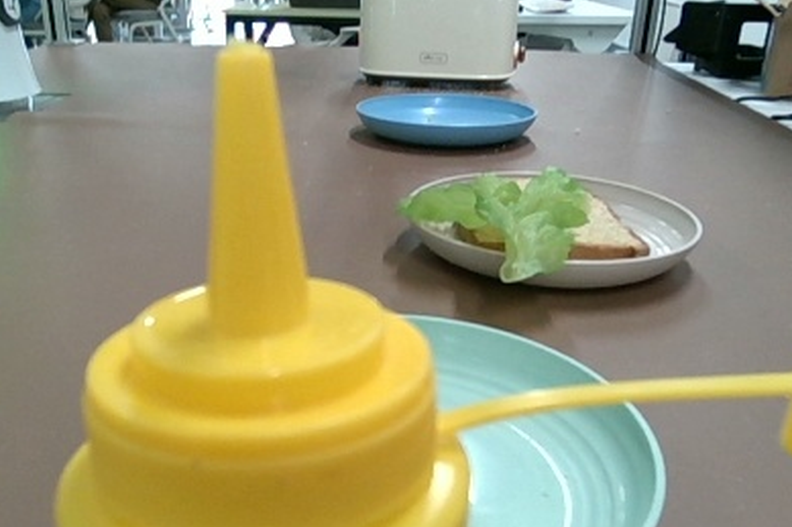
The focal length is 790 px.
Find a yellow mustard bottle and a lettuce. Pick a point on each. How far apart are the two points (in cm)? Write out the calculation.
Yellow mustard bottle: at (263, 495), depth ≈ 7.2 cm
Lettuce: at (534, 216), depth ≈ 46.7 cm
Offset in the image plane ≈ 13.3 cm
Depth offset = 46.7 - 7.2 = 39.5 cm
Distance = √(offset in the image plane² + depth offset²) = √(13.3² + 39.5²) = 41.7 cm
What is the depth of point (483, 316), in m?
0.446
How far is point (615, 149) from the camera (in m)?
0.824
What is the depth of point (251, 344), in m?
0.076
